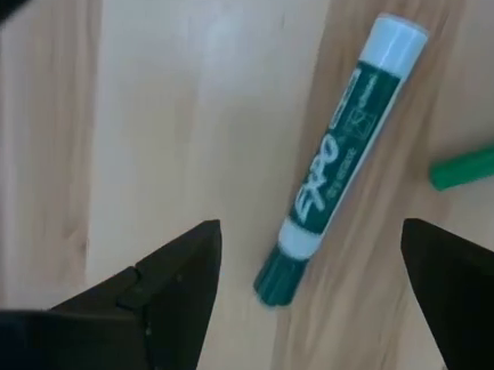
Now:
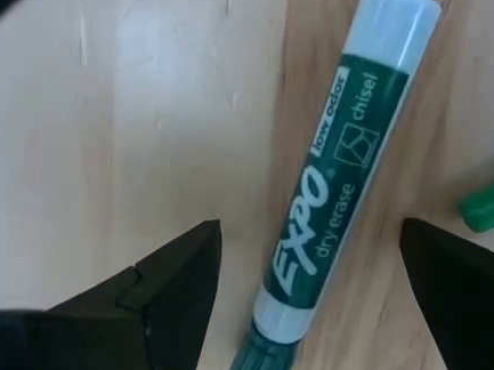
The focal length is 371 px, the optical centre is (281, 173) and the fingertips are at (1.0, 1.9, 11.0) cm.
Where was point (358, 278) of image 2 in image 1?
[359, 220]
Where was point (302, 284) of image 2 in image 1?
[314, 216]
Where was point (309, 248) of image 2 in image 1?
[321, 190]
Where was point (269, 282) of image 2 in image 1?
[292, 213]
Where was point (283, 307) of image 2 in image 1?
[299, 231]
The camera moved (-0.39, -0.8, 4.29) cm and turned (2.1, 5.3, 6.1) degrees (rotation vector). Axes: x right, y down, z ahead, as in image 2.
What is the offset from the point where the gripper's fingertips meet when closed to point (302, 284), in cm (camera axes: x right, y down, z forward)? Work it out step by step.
Same point in image 1: (314, 216)
Lens distortion: small
With the camera's turn undone = (314, 216) rotated by (-2.1, -5.3, -6.1) degrees = (285, 228)
Parallax in y = 228 - 284 = -56 px
Pixels from centre = 228 - 173 = 55 px
Depth = (focal length × move down - pixels from centre × move ahead) / parallax = (371 × (-0.8) - 55 × 4.29) / (-56) = (-296.8 - 235.95) / (-56) = -532.75 / (-56) = 9.5 cm
Right of the camera = (x - centre x) × depth / focal length = (302 - 281) × 9.5 / 371 = 0.5 cm
Down from the camera = (y - centre y) × depth / focal length = (284 - 173) × 9.5 / 371 = 2.8 cm
Offset = (right, down, depth) - fingertips = (0.5, 2.8, 9.5) - (1.0, 1.9, 11.0) = (-0.5, 0.9, -1.5) cm
If I closed now, would that point be between the fingertips? yes
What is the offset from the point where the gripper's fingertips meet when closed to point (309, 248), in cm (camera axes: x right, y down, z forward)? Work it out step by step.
Same point in image 1: (321, 190)
Lens distortion: small
With the camera's turn undone = (321, 190) rotated by (-2.1, -5.3, -6.1) degrees = (289, 201)
Parallax in y = 201 - 248 = -47 px
Pixels from centre = 201 - 173 = 28 px
Depth = (focal length × move down - pixels from centre × move ahead) / parallax = (371 × (-0.8) - 28 × 4.29) / (-47) = (-296.8 - 120.12) / (-47) = -416.92 / (-47) = 8.9 cm
Right of the camera = (x - centre x) × depth / focal length = (309 - 281) × 8.9 / 371 = 0.7 cm
Down from the camera = (y - centre y) × depth / focal length = (248 - 173) × 8.9 / 371 = 1.8 cm
Offset = (right, down, depth) - fingertips = (0.7, 1.8, 8.9) - (1.0, 1.9, 11.0) = (-0.3, -0.1, -2.1) cm
If I closed now, would that point be between the fingertips? yes
